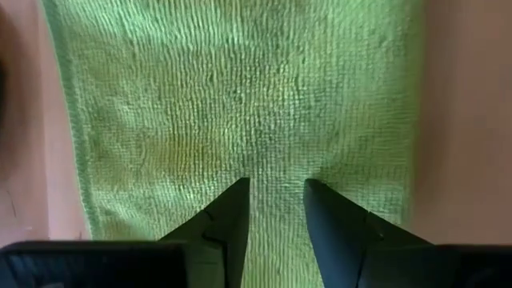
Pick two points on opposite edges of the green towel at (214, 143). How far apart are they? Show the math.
Real span ≈ 15.8 cm
Opposite edges: (74, 143), (412, 143)
Span in the image = 412 - 74 = 338 px
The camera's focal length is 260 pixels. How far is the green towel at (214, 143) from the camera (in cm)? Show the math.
Depth = focal length * real span / span in the image = 260 * 15.8 / 338 = 12.2 cm
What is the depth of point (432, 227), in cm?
11.5
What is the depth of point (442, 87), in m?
0.10
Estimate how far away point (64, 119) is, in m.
0.13
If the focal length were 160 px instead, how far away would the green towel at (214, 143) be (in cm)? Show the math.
Depth = focal length * real span / span in the image = 160 * 15.8 / 338 = 7.5 cm
